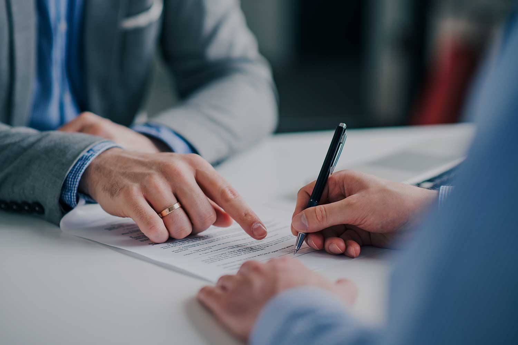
### distance the paper document at [202, 245] and pixel [495, 250]
Reply in plain English.
About 11.9 inches apart.

### What distance is there between pixel [445, 222] and the pen clip at [337, 153]? Reply in plain English.
9.1 inches

### The pen at [325, 174] is less than 50 inches from camera, true?
yes

### Give me the range from the camera to the paper document at [202, 245]. Reply in plain English.
The camera is 26.3 inches from the paper document at [202, 245].

### Looking at this photo, what's the depth of the pen clip at [337, 153]? Reply in plain English.
Approximately 26.3 inches.

### What's the distance to pixel [337, 187] from the camera position? Reply in plain English.
Roughly 26.9 inches from the viewpoint.

### what depth is pixel [445, 222] at
Reply in plain English.
It's 17.5 inches away.

### Need to know the nearer one: pixel [82, 290] or pixel [495, 250]. Reply in plain English.
Pixel [495, 250] is closer to the camera.

